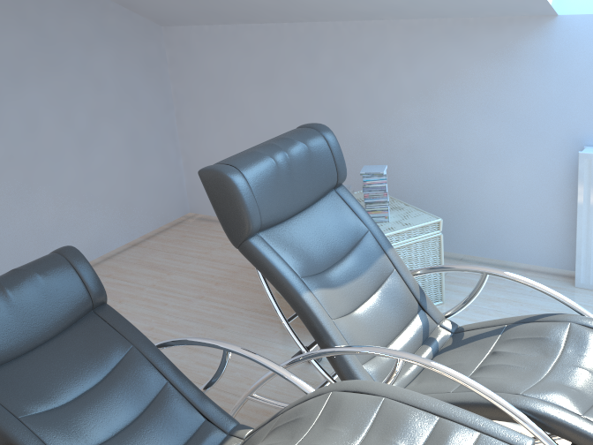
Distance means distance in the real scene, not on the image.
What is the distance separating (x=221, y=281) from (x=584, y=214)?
7.29 ft

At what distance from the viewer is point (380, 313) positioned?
322 cm

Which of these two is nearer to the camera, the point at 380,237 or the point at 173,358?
the point at 380,237

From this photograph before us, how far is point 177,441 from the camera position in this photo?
278 cm

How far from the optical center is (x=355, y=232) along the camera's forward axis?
3.34 m

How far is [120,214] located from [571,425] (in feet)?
12.8

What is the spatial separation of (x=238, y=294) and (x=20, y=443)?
7.82 ft

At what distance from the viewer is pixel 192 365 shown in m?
4.05

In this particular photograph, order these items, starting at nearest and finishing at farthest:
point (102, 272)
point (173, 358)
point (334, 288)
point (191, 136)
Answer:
point (334, 288)
point (173, 358)
point (102, 272)
point (191, 136)

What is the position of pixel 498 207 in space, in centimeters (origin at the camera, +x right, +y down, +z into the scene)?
(121, -9, 472)

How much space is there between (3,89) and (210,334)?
6.46ft

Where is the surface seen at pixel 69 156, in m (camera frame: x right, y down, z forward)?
(-1.52, -0.44, 5.20)

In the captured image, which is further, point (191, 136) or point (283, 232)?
point (191, 136)

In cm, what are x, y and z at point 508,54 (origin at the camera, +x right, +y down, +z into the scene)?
(118, -94, 437)

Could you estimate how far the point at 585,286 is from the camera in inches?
175

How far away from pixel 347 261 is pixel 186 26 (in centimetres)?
302

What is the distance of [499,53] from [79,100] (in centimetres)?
272

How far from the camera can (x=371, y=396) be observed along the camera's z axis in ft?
7.77

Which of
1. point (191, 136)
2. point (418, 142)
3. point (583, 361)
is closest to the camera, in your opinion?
point (583, 361)

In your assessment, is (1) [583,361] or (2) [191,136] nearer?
(1) [583,361]

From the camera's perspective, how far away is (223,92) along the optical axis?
222 inches

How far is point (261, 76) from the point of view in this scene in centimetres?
539

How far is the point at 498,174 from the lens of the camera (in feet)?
15.3
